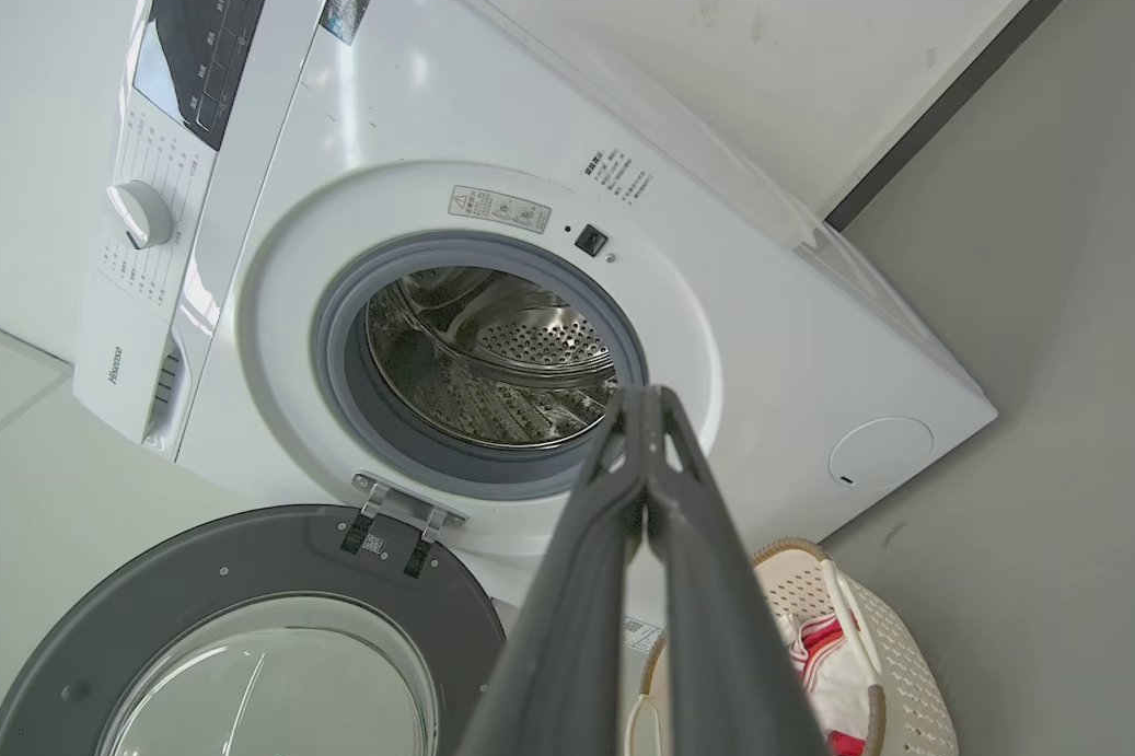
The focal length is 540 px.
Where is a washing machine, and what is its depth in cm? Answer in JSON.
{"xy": [443, 239], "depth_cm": 47.4}
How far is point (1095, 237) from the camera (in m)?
0.608
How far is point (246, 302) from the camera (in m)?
0.498
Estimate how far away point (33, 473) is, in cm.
107.2
